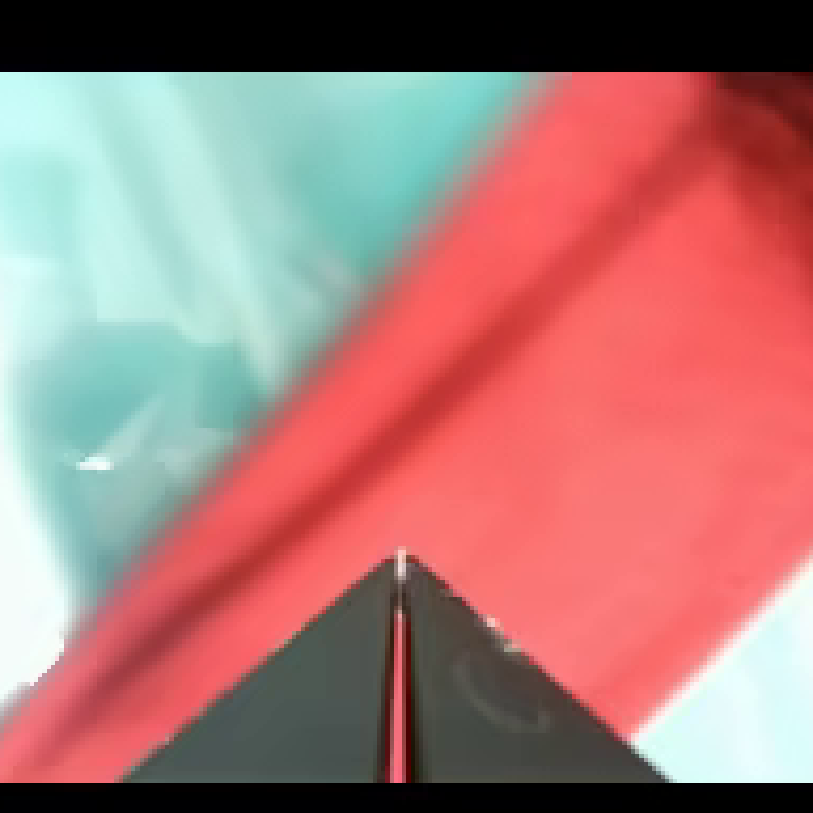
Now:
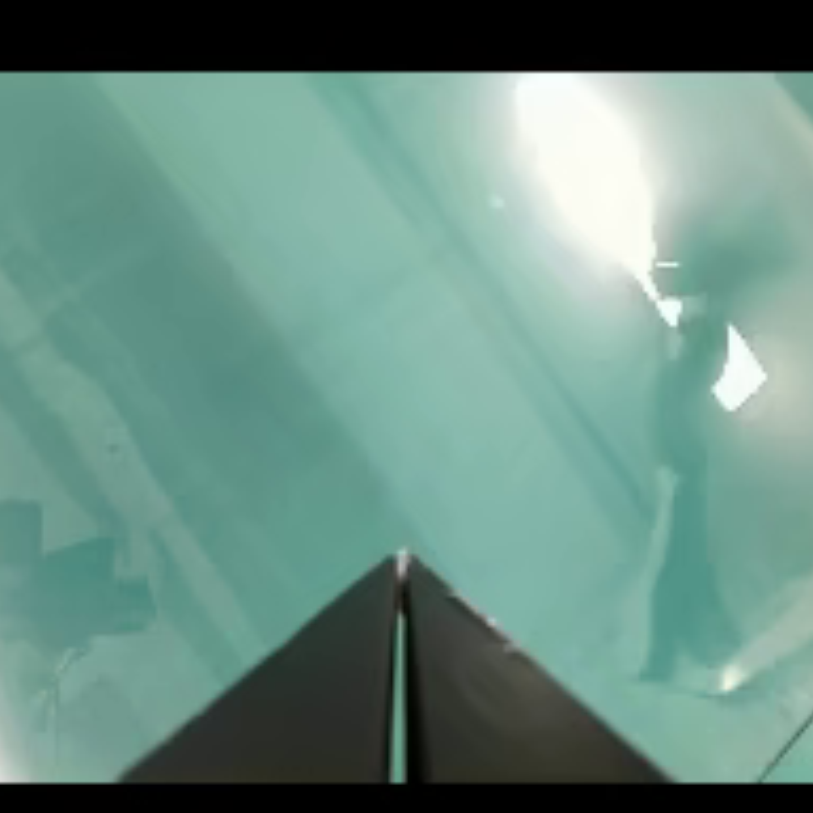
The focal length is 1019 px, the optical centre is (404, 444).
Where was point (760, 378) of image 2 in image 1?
out of view
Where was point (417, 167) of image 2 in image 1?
out of view
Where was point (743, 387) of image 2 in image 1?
out of view
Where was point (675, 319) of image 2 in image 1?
out of view
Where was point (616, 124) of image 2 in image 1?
out of view
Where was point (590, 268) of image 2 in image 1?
out of view
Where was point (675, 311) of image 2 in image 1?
out of view
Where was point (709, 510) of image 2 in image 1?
out of view
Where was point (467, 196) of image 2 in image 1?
out of view
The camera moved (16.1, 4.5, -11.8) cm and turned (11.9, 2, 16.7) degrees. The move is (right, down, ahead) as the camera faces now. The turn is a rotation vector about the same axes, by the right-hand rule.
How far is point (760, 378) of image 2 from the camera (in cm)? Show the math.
In image 1: out of view, so can't triangulate
Depth ≈ 59.4 cm
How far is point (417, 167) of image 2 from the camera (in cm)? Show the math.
In image 1: out of view, so can't triangulate
Depth ≈ 52.9 cm
